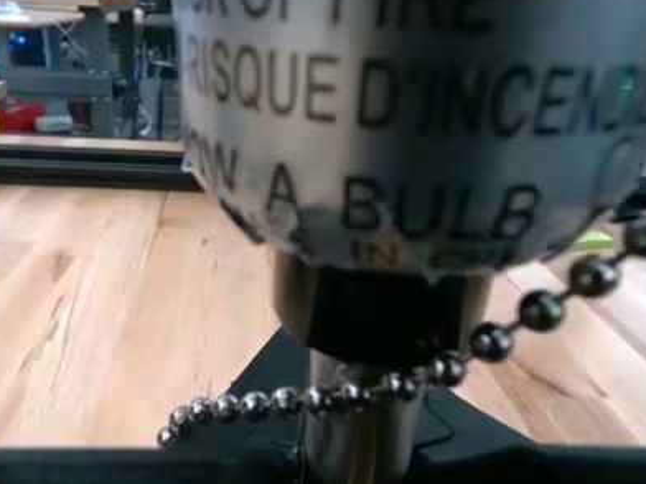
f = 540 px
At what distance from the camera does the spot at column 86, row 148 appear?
Roughly 53.7 centimetres.
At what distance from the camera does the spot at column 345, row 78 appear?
Roughly 4.6 centimetres.
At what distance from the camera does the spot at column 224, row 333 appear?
Roughly 30.7 centimetres.
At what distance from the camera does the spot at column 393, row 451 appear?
Roughly 6.0 centimetres.
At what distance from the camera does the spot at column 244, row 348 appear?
Roughly 29.6 centimetres.
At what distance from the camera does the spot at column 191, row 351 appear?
Roughly 28.7 centimetres.
